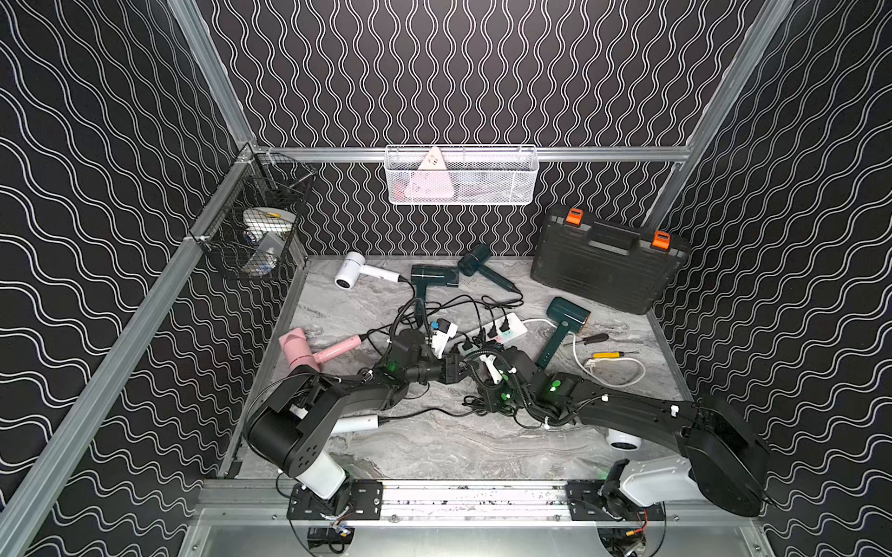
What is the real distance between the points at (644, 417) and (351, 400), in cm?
44.0
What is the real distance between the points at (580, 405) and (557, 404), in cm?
3.9
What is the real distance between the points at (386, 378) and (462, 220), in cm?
64.5
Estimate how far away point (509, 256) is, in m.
1.258
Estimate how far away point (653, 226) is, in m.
1.124
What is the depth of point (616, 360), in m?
0.974
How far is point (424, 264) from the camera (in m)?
1.220
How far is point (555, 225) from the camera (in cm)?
94.7
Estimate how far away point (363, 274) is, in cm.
115.8
